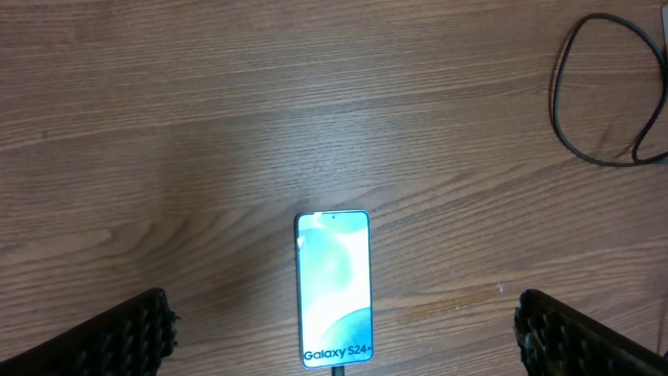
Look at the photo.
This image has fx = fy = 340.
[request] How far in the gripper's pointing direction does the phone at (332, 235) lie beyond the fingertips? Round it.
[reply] 0.22 meters
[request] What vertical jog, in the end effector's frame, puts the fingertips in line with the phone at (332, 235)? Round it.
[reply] down 0.12 meters
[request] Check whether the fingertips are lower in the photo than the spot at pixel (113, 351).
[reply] no
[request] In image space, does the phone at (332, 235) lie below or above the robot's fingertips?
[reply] above
